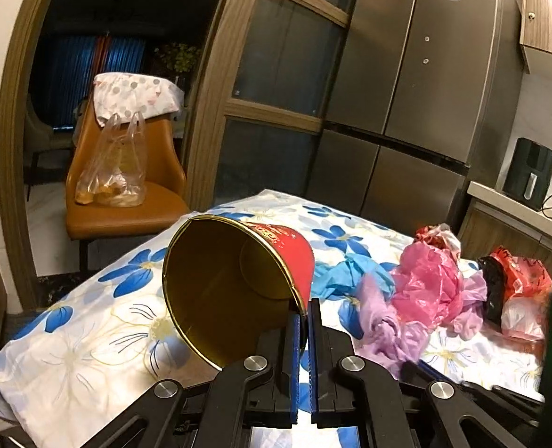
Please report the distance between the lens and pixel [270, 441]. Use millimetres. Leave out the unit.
133
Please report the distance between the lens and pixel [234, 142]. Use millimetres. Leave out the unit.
1175
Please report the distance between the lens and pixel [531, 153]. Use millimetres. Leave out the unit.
871
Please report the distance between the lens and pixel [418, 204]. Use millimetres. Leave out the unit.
960
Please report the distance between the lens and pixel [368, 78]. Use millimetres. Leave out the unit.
1082
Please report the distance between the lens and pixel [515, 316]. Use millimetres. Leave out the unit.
239
